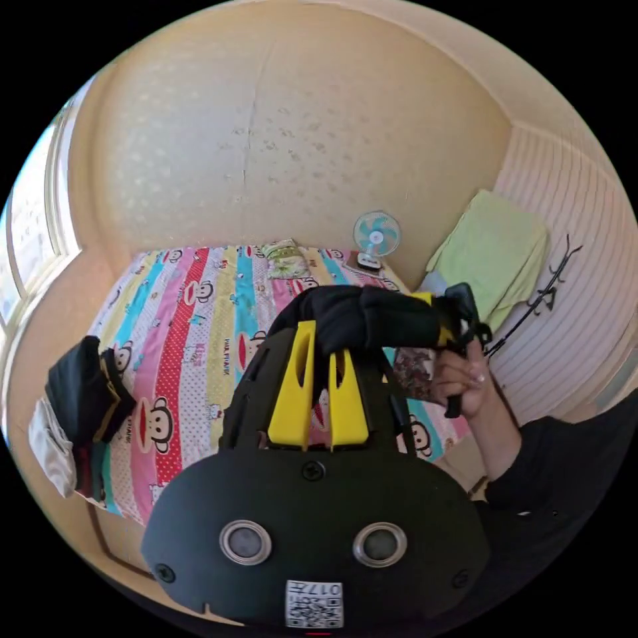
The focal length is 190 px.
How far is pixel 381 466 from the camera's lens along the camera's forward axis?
47 millimetres

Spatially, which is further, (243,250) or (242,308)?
(243,250)

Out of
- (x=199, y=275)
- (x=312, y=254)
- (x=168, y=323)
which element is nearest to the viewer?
(x=168, y=323)

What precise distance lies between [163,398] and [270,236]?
1.074 m

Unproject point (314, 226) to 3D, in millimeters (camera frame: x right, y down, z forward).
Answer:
(-63, -661, 1140)

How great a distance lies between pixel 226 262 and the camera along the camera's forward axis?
0.929 meters

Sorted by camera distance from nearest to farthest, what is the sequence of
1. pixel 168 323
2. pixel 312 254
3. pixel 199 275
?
pixel 168 323 < pixel 199 275 < pixel 312 254

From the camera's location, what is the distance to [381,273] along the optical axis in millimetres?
1184

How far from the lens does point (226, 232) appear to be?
3.257ft

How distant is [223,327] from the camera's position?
63.9cm

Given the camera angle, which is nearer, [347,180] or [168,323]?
[168,323]

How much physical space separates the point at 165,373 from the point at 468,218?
2.206m

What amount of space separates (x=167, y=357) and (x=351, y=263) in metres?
1.134

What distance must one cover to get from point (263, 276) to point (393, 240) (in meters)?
0.802

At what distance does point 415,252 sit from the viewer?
4.890ft

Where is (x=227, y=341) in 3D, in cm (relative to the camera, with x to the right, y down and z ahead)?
(-33.6, 5.5, 60.1)

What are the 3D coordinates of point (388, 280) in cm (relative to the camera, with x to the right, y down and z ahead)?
(41.9, -29.7, 113.8)

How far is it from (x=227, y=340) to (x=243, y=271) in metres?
0.458

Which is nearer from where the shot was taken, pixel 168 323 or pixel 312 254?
pixel 168 323

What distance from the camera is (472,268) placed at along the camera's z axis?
1.193m

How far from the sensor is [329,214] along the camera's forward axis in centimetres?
109.9

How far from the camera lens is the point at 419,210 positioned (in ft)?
3.879

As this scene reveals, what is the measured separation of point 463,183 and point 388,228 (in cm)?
99.9
